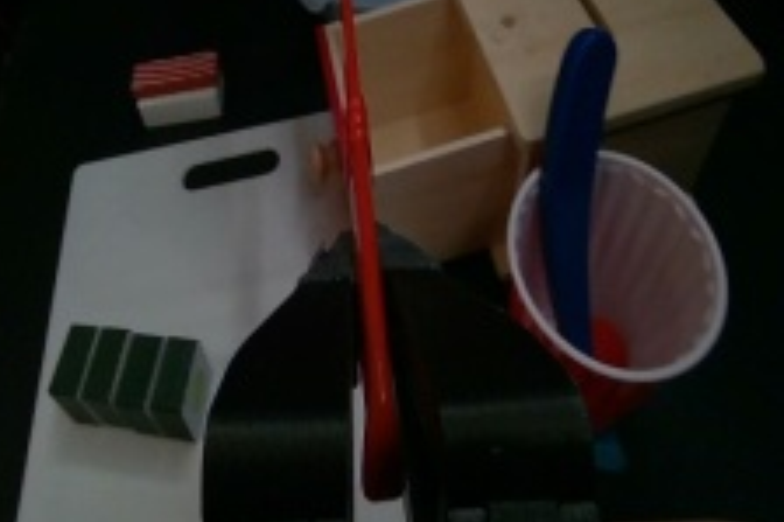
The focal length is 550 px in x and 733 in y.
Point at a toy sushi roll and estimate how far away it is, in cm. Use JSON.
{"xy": [127, 376], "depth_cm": 33.4}
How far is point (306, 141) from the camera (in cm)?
47.0
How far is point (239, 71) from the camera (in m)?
0.525
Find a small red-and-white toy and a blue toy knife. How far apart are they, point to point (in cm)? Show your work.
Small red-and-white toy: at (176, 82), depth ≈ 47.6 cm
Blue toy knife: at (575, 148), depth ≈ 27.3 cm
Offset in the image plane ≈ 26.6 cm
Depth offset = 47.6 - 27.3 = 20.3 cm
Distance = √(offset in the image plane² + depth offset²) = √(26.6² + 20.3²) = 33.5 cm
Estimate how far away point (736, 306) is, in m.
0.362
